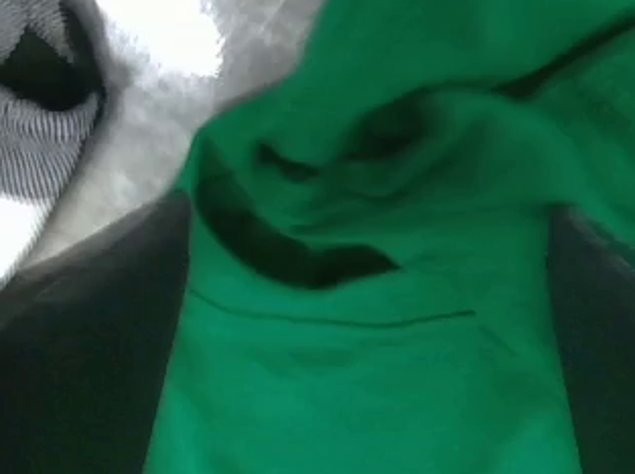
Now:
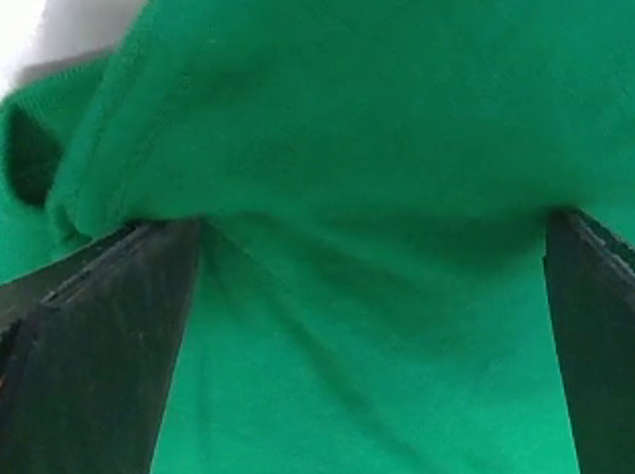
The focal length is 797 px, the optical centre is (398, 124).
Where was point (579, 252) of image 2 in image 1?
on the gripper
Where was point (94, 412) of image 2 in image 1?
on the gripper
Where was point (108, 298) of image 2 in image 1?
on the gripper
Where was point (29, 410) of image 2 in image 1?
on the gripper
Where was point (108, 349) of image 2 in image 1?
on the gripper
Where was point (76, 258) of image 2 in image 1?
on the gripper
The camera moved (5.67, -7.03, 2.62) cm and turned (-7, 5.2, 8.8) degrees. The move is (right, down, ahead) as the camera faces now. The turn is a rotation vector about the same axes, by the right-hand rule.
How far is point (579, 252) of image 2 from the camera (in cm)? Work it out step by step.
Match in image 1: it moves with the camera, so can't triangulate
Estimated depth ≈ 12.2 cm
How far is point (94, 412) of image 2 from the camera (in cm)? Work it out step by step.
Match in image 1: it moves with the camera, so can't triangulate
Estimated depth ≈ 10.2 cm
